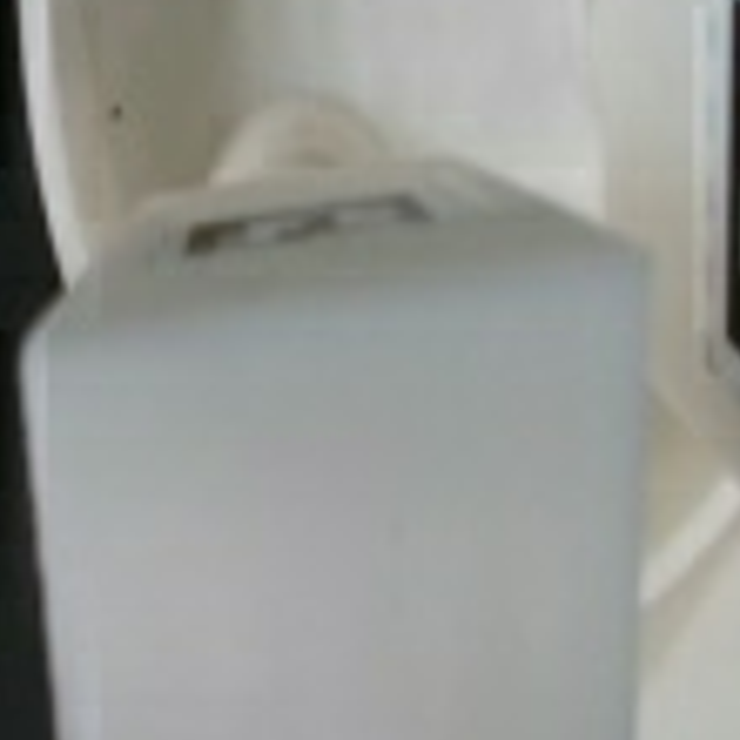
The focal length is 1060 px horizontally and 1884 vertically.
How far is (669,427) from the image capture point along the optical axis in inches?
5.69

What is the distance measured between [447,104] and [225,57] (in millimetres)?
31

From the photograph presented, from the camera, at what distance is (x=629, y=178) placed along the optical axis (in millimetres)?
127

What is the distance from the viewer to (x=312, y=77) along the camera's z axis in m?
0.145

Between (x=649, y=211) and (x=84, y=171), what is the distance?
6.9cm

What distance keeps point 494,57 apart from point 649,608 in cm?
4.6

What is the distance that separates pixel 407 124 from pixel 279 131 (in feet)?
0.058

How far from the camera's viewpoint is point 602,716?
0.231 feet

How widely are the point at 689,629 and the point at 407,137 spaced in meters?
0.052

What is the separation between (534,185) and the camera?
14.9 centimetres

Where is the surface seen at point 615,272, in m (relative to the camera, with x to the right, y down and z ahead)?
(0.014, -0.003, 0.064)

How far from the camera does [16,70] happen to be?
0.489ft

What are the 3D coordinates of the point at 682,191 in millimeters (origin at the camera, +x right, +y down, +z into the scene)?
(33, -11, 115)

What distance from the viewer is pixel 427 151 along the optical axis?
148mm

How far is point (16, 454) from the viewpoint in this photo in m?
0.164

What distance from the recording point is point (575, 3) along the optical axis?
0.145m

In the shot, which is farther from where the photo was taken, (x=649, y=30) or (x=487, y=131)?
(x=487, y=131)

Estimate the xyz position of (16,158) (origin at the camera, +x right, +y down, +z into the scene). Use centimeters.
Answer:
(-5.2, -1.8, 15.2)
